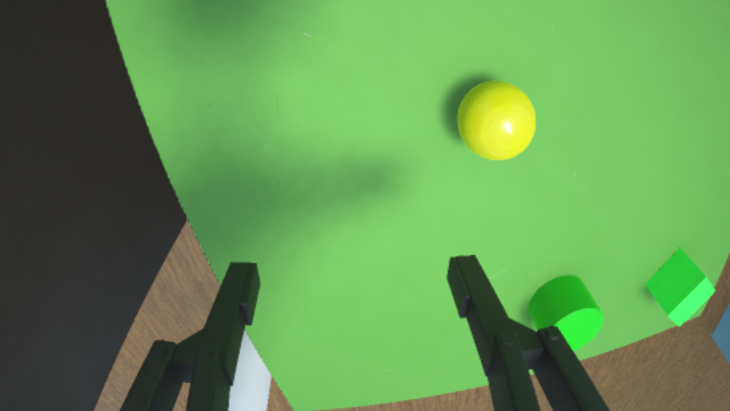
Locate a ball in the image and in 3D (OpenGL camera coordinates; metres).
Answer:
(496, 120), at (0.064, 0.041, -0.181)

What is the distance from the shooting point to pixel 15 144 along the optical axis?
1.173 ft

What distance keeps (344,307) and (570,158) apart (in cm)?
19.8

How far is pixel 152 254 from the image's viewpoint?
2.167 feet

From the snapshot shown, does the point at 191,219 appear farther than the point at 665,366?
No

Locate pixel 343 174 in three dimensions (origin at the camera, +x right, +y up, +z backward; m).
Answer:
(-0.013, 0.019, -0.237)

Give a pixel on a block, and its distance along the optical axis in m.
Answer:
(680, 287), 0.272 m

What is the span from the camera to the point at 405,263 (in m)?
0.276

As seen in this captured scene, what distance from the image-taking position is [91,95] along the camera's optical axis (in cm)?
52.7

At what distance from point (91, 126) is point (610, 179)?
2.266 feet

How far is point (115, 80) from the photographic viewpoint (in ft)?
1.963

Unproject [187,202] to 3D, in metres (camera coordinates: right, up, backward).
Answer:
(-0.117, 0.002, -0.242)

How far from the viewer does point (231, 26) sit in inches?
7.37

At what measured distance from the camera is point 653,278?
0.303 metres

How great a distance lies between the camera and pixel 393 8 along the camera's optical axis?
0.188 metres

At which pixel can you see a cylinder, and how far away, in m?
(566,310), 0.264 m

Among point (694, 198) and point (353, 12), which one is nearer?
point (353, 12)

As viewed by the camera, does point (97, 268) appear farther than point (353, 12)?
Yes

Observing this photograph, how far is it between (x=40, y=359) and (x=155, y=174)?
45.1cm

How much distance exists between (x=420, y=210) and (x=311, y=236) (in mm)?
74
